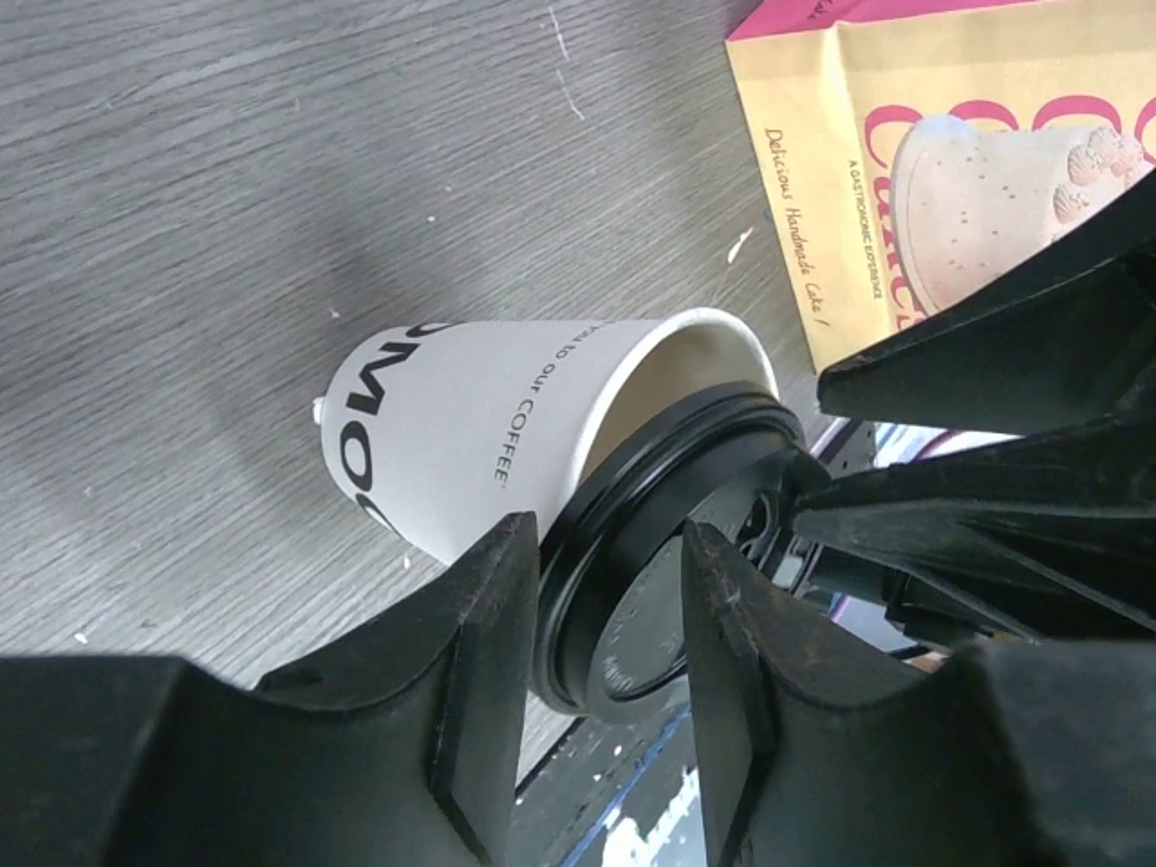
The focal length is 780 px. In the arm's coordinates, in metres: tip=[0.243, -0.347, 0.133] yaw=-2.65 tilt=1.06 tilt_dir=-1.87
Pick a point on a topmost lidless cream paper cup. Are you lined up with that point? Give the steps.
Topmost lidless cream paper cup: at (477, 410)
Where the gripper would land, going straight down: (606, 531)
Error right in the image: about 0.006 m (as if seen from straight overhead; perspective puts the point's pixel left of the landing spot)
Error up in the image: about 0.018 m
Image right, in the arm's axes = (cos(yaw), sin(yaw)) = (cos(-2.65), sin(-2.65)) = (-0.882, -0.472)
Image up, in the arm's axes = (-sin(yaw), cos(yaw)) = (0.472, -0.882)
Move = error right * image right + error up * image up = 0.006 * (-0.882, -0.472) + 0.018 * (0.472, -0.882) = (0.003, -0.019) m
New position = tip + move = (0.243, -0.347) + (0.003, -0.019) = (0.246, -0.366) m
Length of the move = sqrt(0.003^2 + (-0.019)^2) = 0.019 m
Lined up (within 0.02 m)? 0.019 < 0.02, so yes
